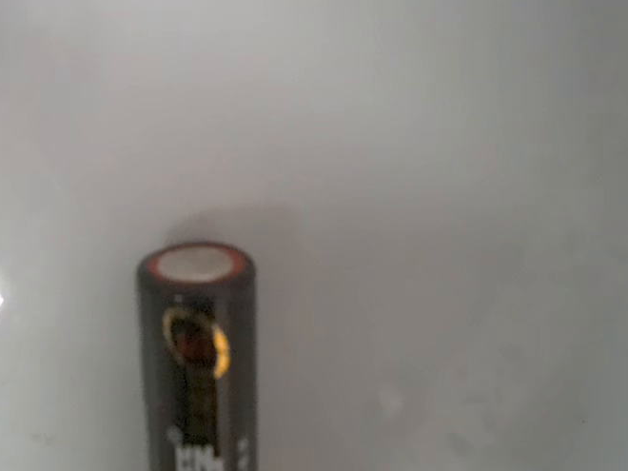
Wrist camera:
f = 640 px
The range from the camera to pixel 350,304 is 8.6 centimeters.
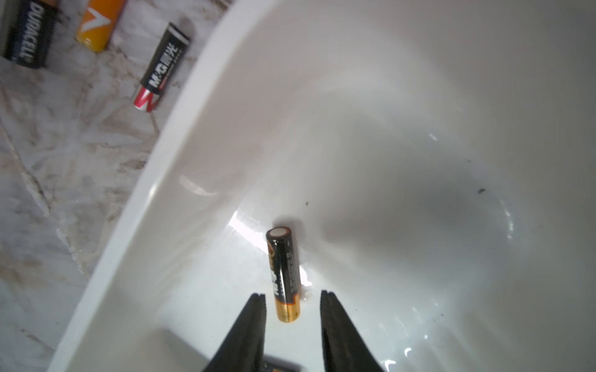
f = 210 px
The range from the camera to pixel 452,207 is 10.7 centimeters.
